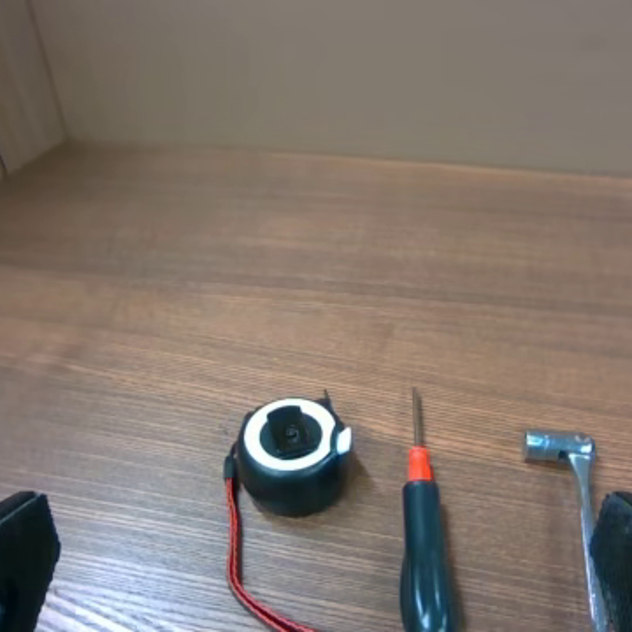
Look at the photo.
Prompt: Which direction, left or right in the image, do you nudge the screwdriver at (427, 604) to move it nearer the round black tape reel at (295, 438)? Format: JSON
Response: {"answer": "left"}

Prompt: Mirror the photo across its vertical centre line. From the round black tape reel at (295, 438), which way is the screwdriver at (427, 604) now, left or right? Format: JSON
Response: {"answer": "left"}

